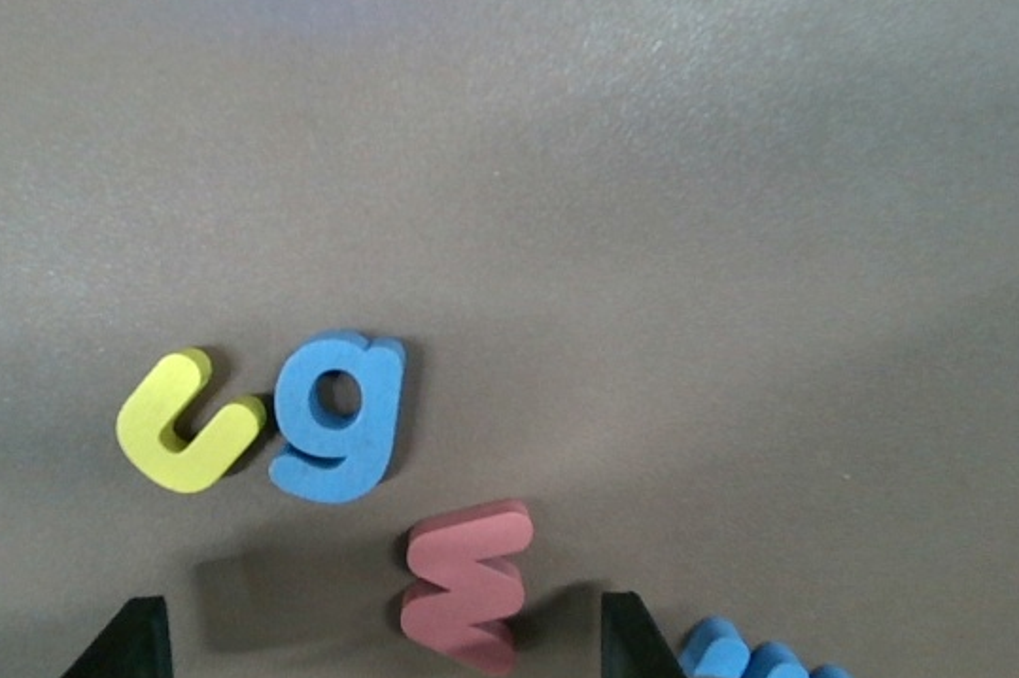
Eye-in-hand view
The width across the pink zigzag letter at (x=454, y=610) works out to 2.1 cm.
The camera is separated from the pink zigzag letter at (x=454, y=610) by 14.8 cm.
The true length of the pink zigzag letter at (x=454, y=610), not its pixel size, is 3.2 cm.
